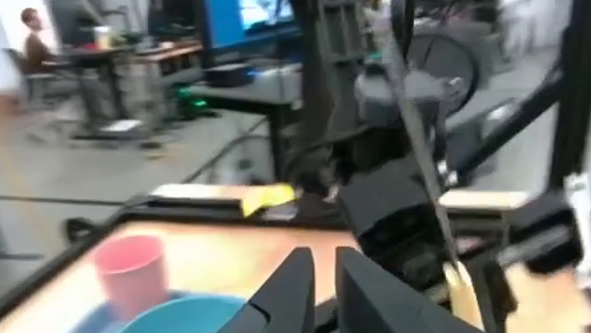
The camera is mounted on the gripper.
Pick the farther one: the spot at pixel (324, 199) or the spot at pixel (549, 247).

Comparing the spot at pixel (324, 199) with the spot at pixel (549, 247), the object at greater depth is the spot at pixel (324, 199).

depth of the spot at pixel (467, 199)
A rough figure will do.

Looking through the camera, the spot at pixel (467, 199) is about 78 centimetres away.

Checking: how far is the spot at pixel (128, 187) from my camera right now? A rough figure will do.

The picture puts the spot at pixel (128, 187) at a depth of 351 centimetres.

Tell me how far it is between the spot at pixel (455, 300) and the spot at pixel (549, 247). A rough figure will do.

From the spot at pixel (455, 300) to the spot at pixel (549, 247) it is 7 centimetres.

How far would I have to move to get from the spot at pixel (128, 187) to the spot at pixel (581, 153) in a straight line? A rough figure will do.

Taking depth into account, the spot at pixel (128, 187) and the spot at pixel (581, 153) are 341 centimetres apart.

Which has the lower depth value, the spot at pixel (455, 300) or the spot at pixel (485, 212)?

Between the spot at pixel (455, 300) and the spot at pixel (485, 212), the lens is nearest to the spot at pixel (455, 300).

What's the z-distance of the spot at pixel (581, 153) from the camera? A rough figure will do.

From where the picture was taken, the spot at pixel (581, 153) is about 61 centimetres away.

